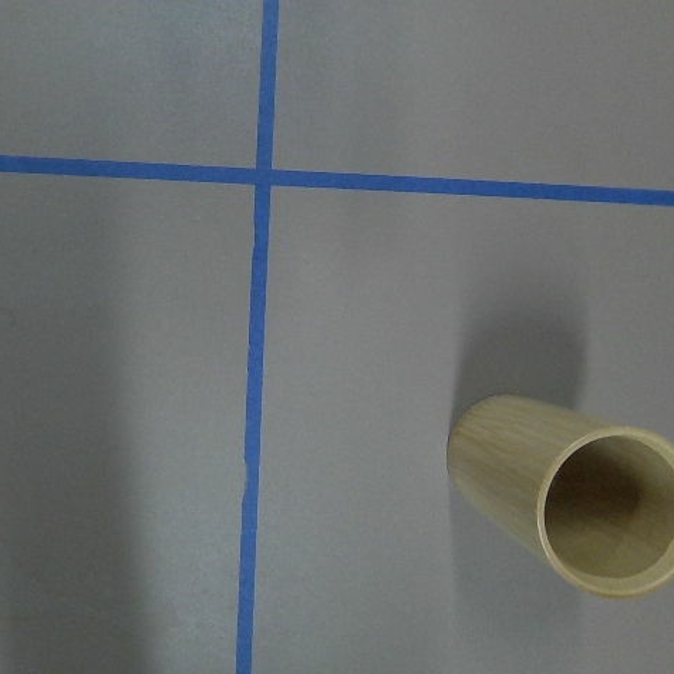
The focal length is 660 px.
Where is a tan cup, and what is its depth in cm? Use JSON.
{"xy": [599, 496], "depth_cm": 38.0}
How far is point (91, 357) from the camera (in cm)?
41.1
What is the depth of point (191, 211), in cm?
41.2
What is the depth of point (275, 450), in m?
0.420
